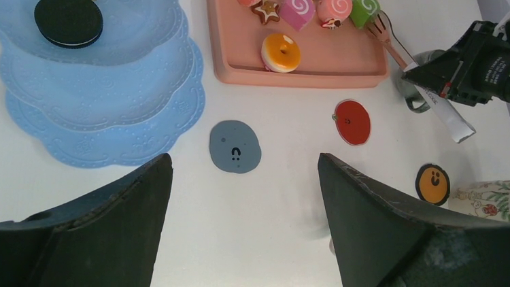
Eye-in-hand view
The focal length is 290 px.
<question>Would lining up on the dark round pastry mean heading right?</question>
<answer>nope</answer>
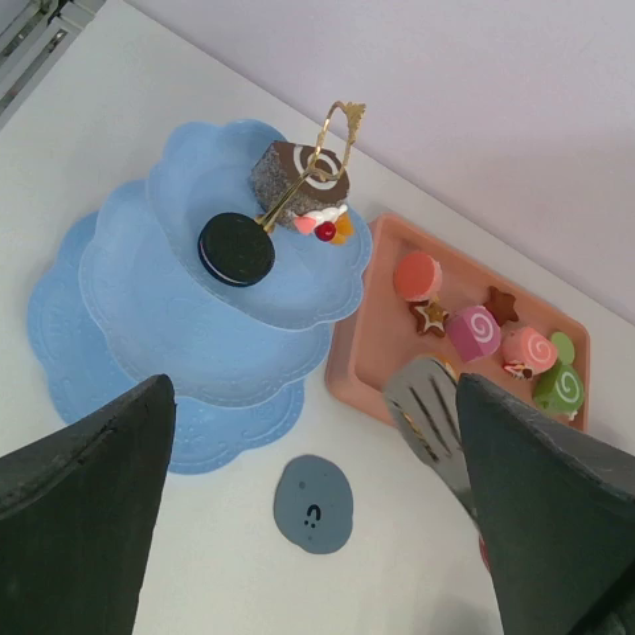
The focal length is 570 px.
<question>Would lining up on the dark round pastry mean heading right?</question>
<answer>nope</answer>
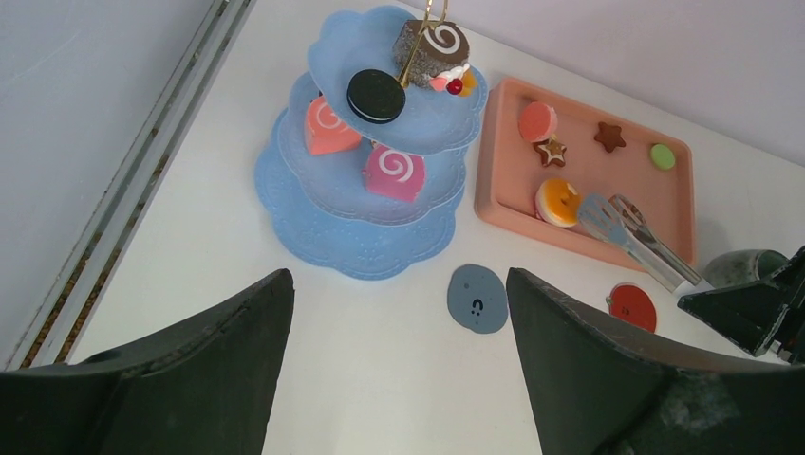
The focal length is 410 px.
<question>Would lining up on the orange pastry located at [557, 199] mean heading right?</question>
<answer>yep</answer>
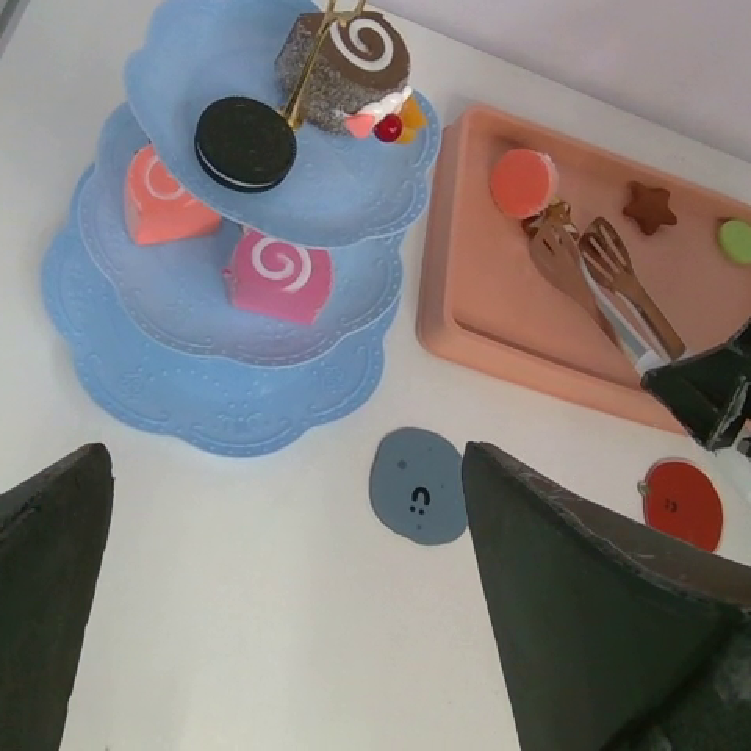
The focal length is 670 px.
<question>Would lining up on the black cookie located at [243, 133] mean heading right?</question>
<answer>nope</answer>
